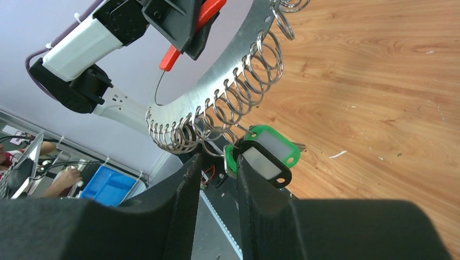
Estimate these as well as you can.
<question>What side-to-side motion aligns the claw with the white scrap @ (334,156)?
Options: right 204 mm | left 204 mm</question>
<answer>right 204 mm</answer>
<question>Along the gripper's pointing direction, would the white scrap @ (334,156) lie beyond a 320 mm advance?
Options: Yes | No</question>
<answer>No</answer>
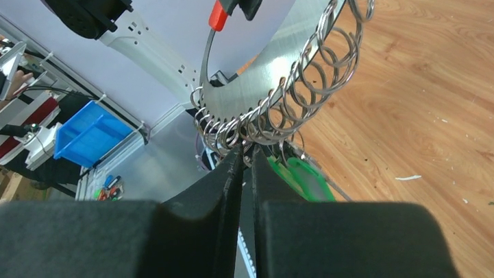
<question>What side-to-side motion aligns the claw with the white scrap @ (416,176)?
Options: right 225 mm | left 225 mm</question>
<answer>right 225 mm</answer>
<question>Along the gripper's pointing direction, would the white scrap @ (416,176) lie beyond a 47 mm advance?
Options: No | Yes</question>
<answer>Yes</answer>
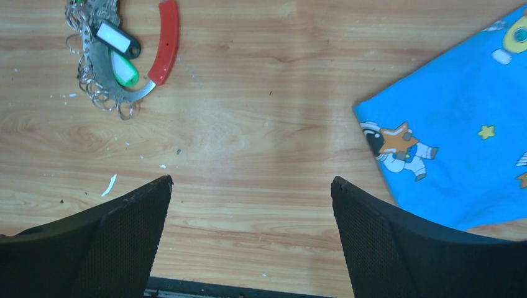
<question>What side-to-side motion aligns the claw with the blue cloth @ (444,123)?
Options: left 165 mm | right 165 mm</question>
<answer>right 165 mm</answer>
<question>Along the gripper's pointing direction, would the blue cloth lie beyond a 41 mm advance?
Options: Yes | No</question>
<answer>Yes</answer>
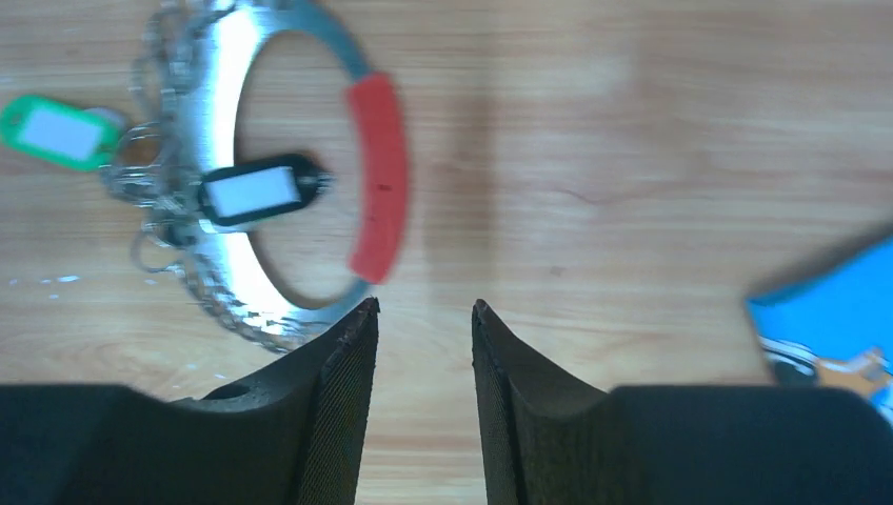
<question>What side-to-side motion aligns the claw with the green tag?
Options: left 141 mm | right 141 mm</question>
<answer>left 141 mm</answer>
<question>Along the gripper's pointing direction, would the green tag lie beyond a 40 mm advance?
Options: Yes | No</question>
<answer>Yes</answer>
